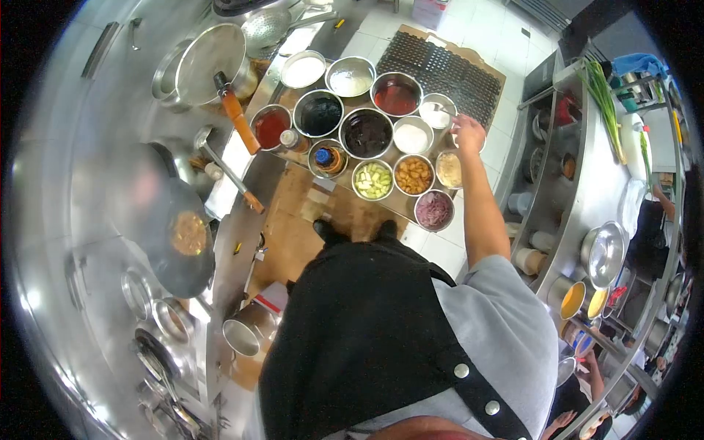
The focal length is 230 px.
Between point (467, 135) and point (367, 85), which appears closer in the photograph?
point (467, 135)

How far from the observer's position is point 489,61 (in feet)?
4.191

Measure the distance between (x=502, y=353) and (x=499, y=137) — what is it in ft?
5.602

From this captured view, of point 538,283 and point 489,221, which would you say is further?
point 538,283

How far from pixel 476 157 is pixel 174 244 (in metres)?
1.049

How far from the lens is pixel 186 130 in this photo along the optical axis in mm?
730

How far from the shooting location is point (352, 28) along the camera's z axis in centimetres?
88.2

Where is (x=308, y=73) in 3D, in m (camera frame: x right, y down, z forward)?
(-0.153, -0.486, 0.614)

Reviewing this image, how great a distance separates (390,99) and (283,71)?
37.9 centimetres

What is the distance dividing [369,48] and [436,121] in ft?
4.136

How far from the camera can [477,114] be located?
1.305m

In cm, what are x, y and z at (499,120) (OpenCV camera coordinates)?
(108.1, -75.9, 132.2)

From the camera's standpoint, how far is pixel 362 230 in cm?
146.6

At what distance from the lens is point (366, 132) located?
0.627 m

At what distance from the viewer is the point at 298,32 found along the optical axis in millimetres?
597

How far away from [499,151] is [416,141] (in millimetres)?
1162

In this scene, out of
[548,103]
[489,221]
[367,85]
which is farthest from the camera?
[548,103]

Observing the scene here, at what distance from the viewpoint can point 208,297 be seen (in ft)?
2.640

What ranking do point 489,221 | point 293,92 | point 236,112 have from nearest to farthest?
point 489,221, point 236,112, point 293,92

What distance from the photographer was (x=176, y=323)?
0.875 metres

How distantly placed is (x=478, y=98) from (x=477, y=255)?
1457 mm

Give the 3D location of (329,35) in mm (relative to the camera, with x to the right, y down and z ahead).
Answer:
(-116, -817, 738)
